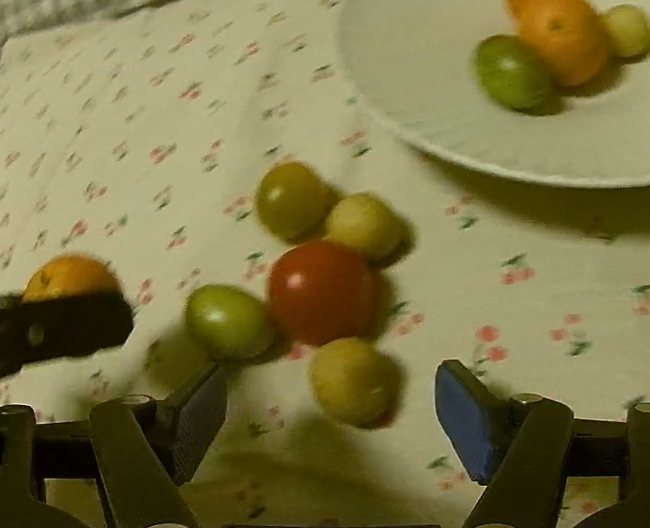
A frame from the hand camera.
[request] Farther one, the spot at (40, 285) or the plate at pixel (573, 36)?
[reply] the plate at pixel (573, 36)
[request] Farther one, the spot at (608, 287) or the spot at (22, 400)?
[reply] the spot at (22, 400)
[request] Farther one, the spot at (558, 164) or the spot at (104, 206)?
[reply] the spot at (104, 206)
[request] depth from camera for the spot at (551, 44)
[reply] around 20.3cm
